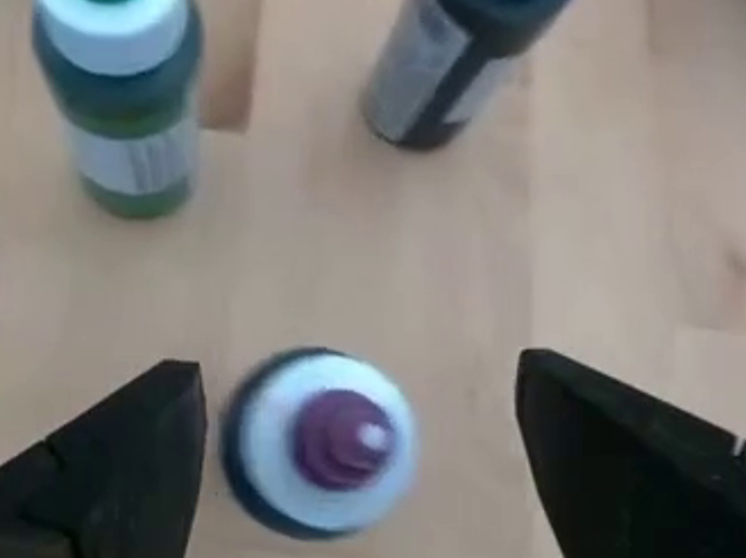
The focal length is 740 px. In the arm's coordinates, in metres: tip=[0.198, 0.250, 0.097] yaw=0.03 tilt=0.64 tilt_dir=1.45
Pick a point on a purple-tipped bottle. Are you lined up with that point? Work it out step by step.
Purple-tipped bottle: at (323, 436)
Spot straight below the gripper: (361, 377)
Gap right in the image ≈ -0.006 m
Gap up in the image ≈ -0.009 m
Image right, in the arm's axes = (cos(yaw), sin(yaw)) = (cos(0.03), sin(0.03)) = (1.000, 0.030)
Image up, in the arm's axes = (-sin(yaw), cos(yaw)) = (-0.030, 1.000)
Move = gap right × image right + gap up × image up = -0.006 × (1.000, 0.030) + (-0.009) × (-0.030, 1.000) = (-0.006, -0.009) m
Target = tip + move = (0.198, 0.250) + (-0.006, -0.009) = (0.192, 0.241) m
Length of the move = √((-0.006)² + (-0.009)²) = 0.011 m
Lined up (within 0.02 m)? 0.011 < 0.02, so yes
